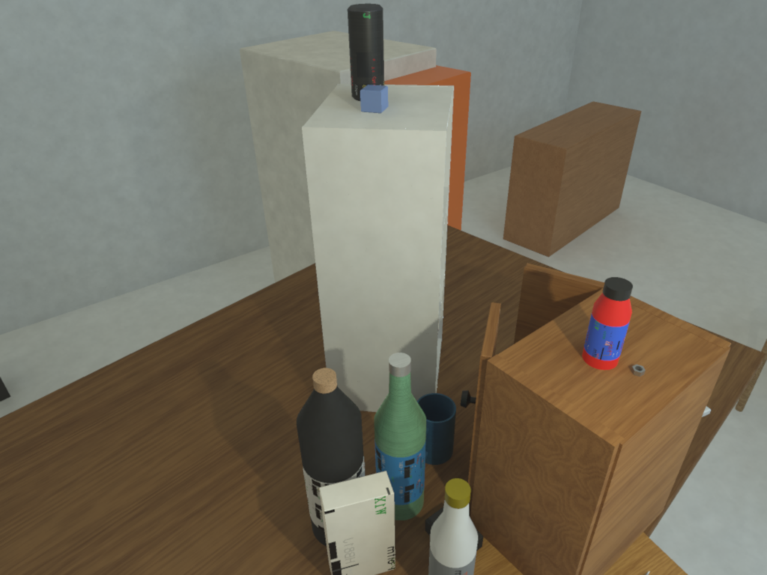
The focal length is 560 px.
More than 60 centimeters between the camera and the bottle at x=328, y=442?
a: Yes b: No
a
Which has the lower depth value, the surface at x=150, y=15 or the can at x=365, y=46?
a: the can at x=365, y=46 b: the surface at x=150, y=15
a
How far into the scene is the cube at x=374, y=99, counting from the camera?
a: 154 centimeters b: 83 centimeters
b
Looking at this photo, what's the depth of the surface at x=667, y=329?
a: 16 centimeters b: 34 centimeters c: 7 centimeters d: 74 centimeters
d
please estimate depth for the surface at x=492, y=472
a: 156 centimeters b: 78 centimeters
b
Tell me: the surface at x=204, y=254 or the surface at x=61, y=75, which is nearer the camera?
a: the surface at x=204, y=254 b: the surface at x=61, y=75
b
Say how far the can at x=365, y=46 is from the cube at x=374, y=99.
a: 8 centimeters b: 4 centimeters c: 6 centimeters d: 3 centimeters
a
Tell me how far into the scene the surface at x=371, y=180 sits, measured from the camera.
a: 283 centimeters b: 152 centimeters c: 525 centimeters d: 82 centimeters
d
